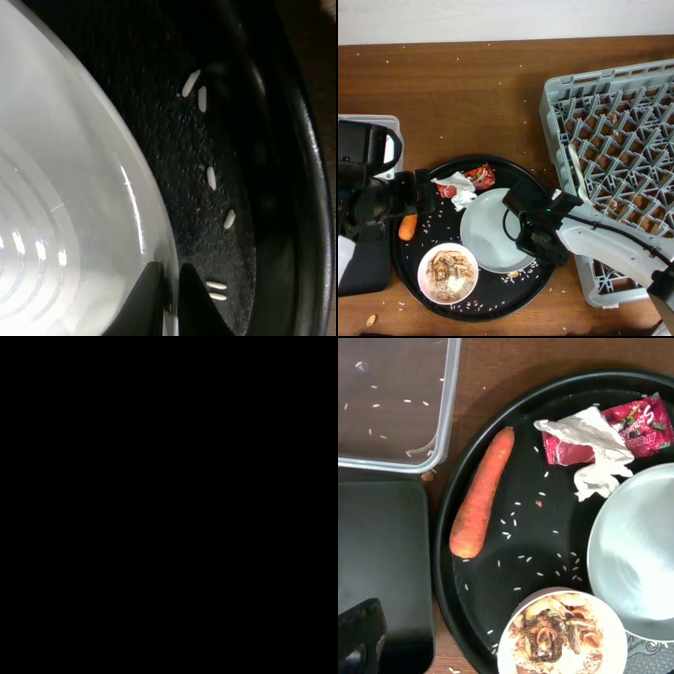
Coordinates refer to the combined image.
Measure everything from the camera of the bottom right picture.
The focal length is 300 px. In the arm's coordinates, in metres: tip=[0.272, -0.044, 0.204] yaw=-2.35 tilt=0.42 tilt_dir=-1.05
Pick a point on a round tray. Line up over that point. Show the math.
Round tray: pixel (525, 459)
Going straight down, the gripper lands at: (508, 528)
Gap right in the picture: about 0.016 m
Gap up in the picture: about 0.069 m
Picture right, in the arm's axes = (cos(yaw), sin(yaw)) = (cos(-2.35), sin(-2.35)) = (-0.703, -0.711)
Picture up, in the arm's axes = (-sin(yaw), cos(yaw)) = (0.711, -0.703)
Move = gap right * picture right + gap up * picture up = 0.016 * (-0.703, -0.711) + 0.069 * (0.711, -0.703) = (0.038, -0.060) m
Target = tip + move = (0.272, -0.044) + (0.038, -0.060) = (0.310, -0.104) m
Length of the move = sqrt(0.038^2 + (-0.060)^2) = 0.071 m
Lined up before the move (within 0.02 m)? 0.071 >= 0.02, so no
